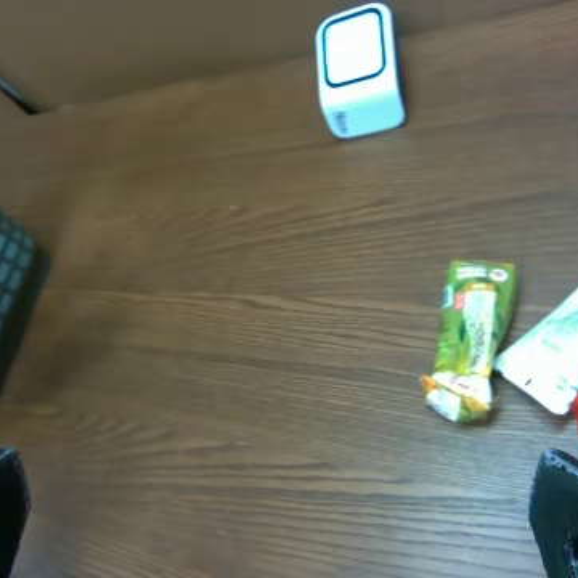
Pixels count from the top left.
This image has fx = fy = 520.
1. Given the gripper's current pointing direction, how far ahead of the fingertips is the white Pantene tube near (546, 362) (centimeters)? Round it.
27
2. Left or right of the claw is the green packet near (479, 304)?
right
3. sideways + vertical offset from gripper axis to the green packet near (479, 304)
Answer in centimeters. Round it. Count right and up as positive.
(17, -12)
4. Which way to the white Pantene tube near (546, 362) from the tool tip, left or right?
right
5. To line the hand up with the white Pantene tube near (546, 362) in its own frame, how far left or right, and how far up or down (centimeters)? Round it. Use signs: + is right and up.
(21, -15)
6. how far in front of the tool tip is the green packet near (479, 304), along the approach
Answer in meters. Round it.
0.31
